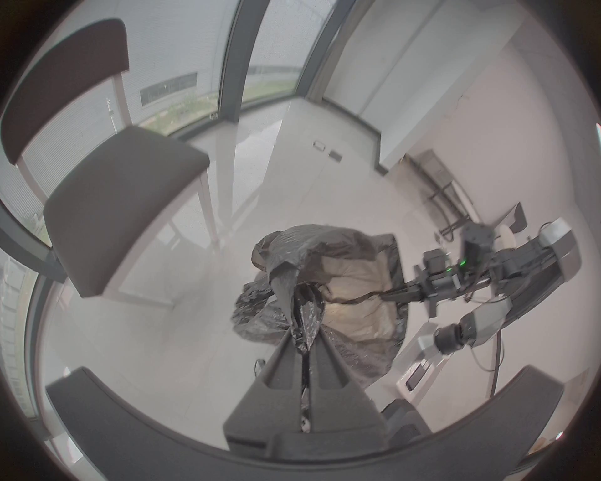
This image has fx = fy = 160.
Input: i need the depth for the spot at x=422, y=284
Reply in plain English.
Output: About 22.8 centimeters.
Input: whether the spot at x=292, y=157 is farther from the viewer than the spot at x=282, y=95
True or false?
Output: false
Input: Between the spot at x=218, y=379 and the spot at x=230, y=100, which is nearer the lens? Reply in plain English.
Output: the spot at x=218, y=379
